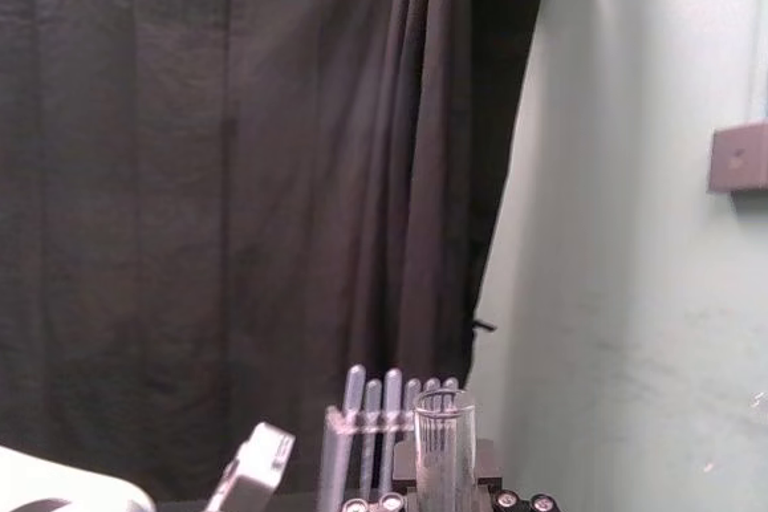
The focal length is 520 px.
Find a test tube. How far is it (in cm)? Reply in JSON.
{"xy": [445, 418], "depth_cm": 14.5}
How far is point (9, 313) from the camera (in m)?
1.133
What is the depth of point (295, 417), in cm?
120.2
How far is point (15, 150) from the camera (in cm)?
109.5
